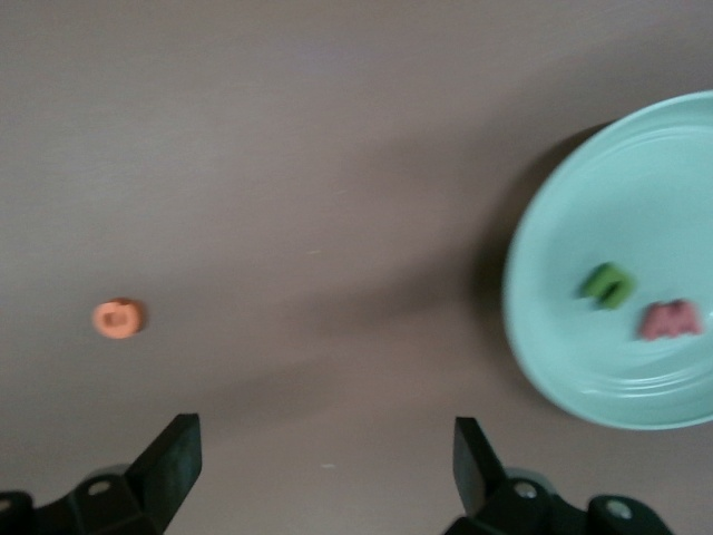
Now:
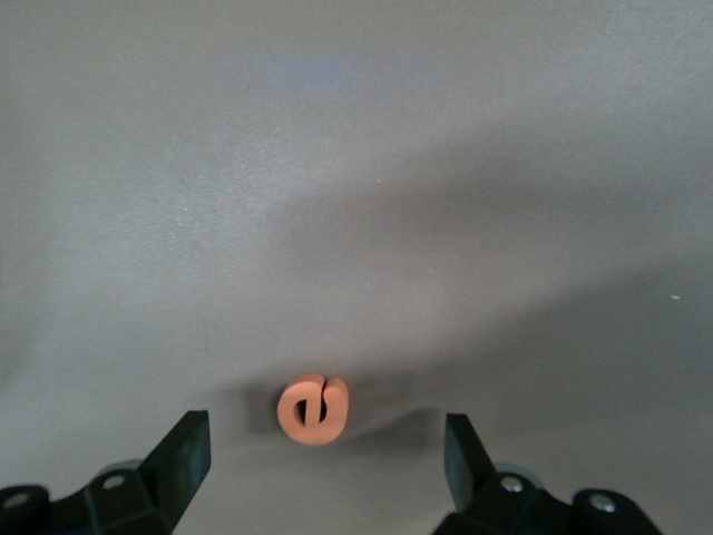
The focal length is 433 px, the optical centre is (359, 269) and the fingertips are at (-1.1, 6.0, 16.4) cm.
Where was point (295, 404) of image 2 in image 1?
[103, 314]
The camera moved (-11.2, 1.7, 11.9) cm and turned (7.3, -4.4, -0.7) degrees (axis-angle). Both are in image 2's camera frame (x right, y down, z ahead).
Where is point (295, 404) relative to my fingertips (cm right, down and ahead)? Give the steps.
Match in image 1: (103, 314)
Lens distortion: small
With the camera's turn undone = (103, 314) rotated by (-7.3, 4.4, 0.7) degrees = (140, 365)
Disparity in x = 140 − 295 = -155 px
Pixels from centre = 140 − 359 = -219 px
Depth = (focal length × move right − pixels from centre × move ahead) / disparity = (433 × (-11.2) − (-219) × 11.9) / (-155) = (-4849.6 − (-2606.1)) / (-155) = -2243.5 / (-155) = 14.5 cm
Right of the camera = (x − centre x) × depth / focal length = (295 − 359) × 14.5 / 433 = -2.1 cm
Down from the camera = (y − centre y) × depth / focal length = (404 − 269) × 14.5 / 433 = 4.5 cm
From the fingertips = (right, down, depth) − fingertips = (-2.1, 4.5, 14.5) − (-1.1, 6.0, 16.4) = (-1.0, -1.5, -1.9) cm
Would closing now pinch that exact spot? maybe
